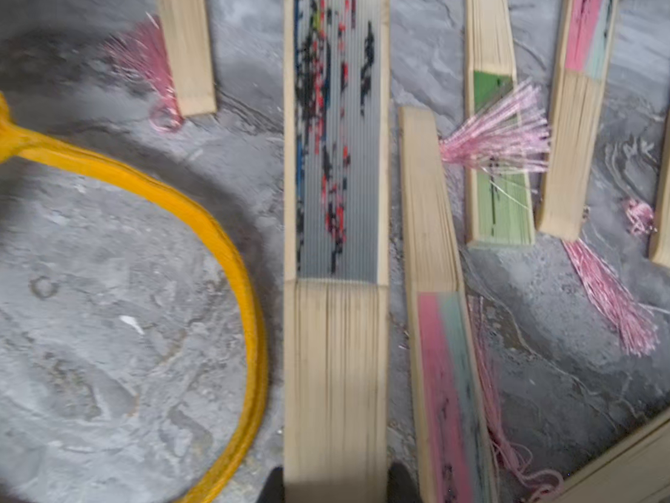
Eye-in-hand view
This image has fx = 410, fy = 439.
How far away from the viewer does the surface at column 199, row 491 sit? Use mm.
~185 millimetres
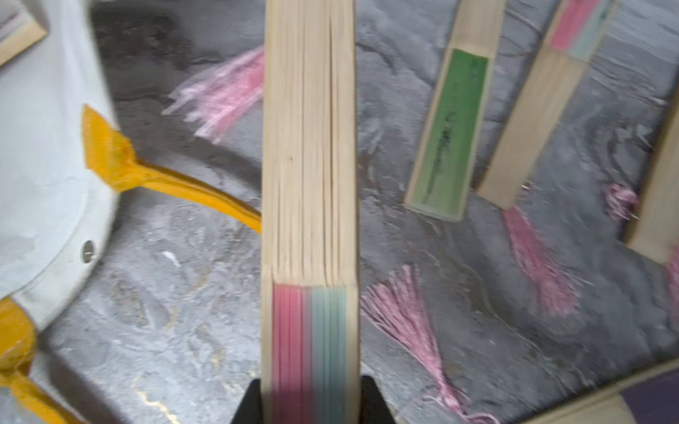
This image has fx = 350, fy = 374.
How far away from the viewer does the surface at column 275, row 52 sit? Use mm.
~93 millimetres
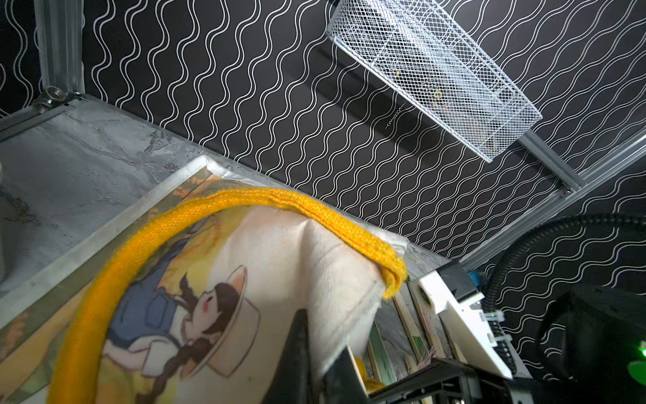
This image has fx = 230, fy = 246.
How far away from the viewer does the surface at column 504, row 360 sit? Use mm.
~208 millimetres
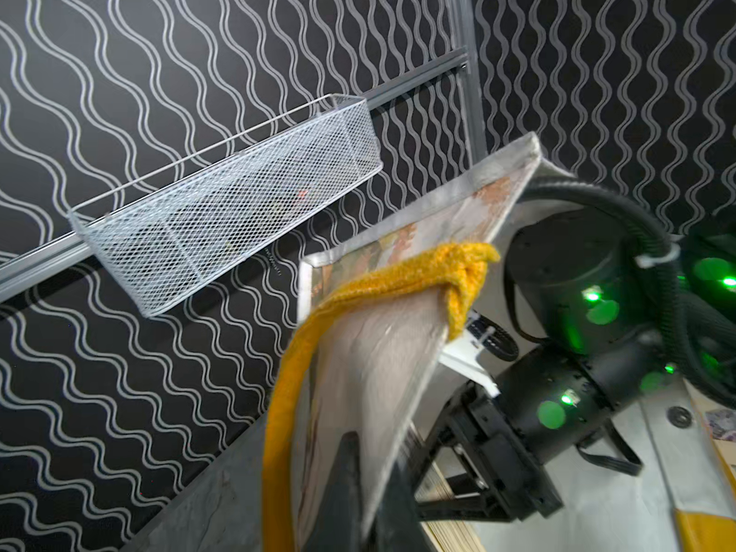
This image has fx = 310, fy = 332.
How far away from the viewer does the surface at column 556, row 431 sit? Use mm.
~184 millimetres
